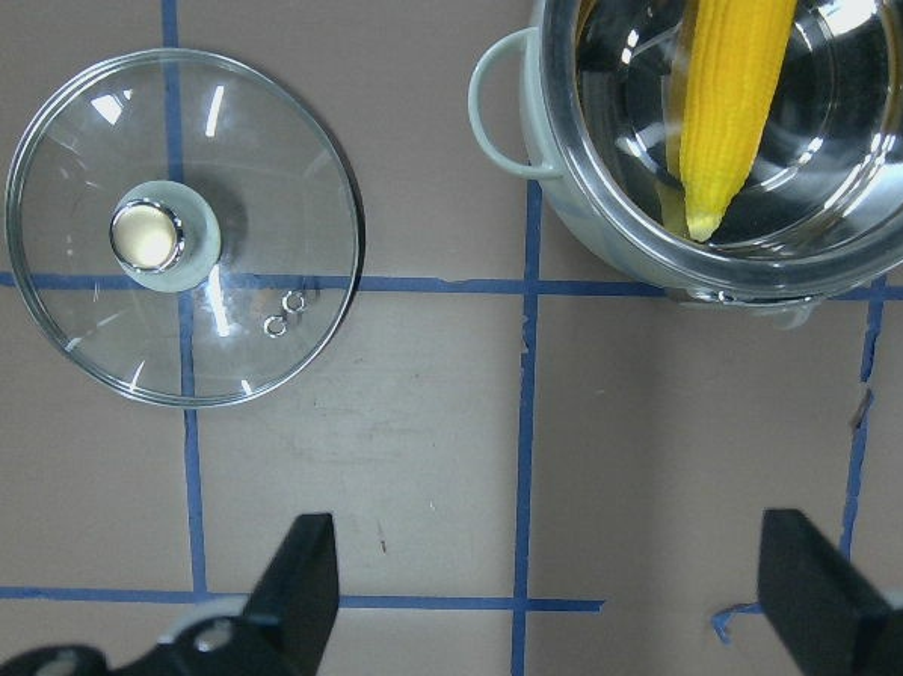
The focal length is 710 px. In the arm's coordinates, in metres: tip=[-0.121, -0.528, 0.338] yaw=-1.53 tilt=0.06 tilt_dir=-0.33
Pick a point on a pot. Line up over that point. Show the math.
Pot: at (853, 187)
Spot straight below the gripper: (513, 342)
Gap right in the image ≈ 0.200 m
Gap up in the image ≈ 0.096 m
Image right, in the arm's axes = (cos(yaw), sin(yaw)) = (cos(-1.53), sin(-1.53)) = (0.041, -0.999)
Image up, in the arm's axes = (-sin(yaw), cos(yaw)) = (0.999, 0.041)
Move = gap right × image right + gap up × image up = 0.200 × (0.041, -0.999) + 0.096 × (0.999, 0.041) = (0.104, -0.196) m
Target = tip + move = (-0.121, -0.528) + (0.104, -0.196) = (-0.017, -0.724) m
Distance to move = √(0.104² + (-0.196)²) = 0.222 m
Lined up already (within 0.02 m)? 0.222 ≥ 0.02, so no
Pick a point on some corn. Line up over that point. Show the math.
Corn: at (740, 41)
Spot straight below the gripper: (513, 342)
Gap right in the image ≈ 0.118 m
Gap up in the image ≈ 0.168 m
Image right, in the arm's axes = (cos(yaw), sin(yaw)) = (cos(-1.53), sin(-1.53)) = (0.041, -0.999)
Image up, in the arm's axes = (-sin(yaw), cos(yaw)) = (0.999, 0.041)
Move = gap right × image right + gap up × image up = 0.118 × (0.041, -0.999) + 0.168 × (0.999, 0.041) = (0.173, -0.111) m
Target = tip + move = (-0.121, -0.528) + (0.173, -0.111) = (0.052, -0.639) m
Distance to move = √(0.173² + (-0.111)²) = 0.206 m
Lined up already (within 0.02 m)? 0.206 ≥ 0.02, so no
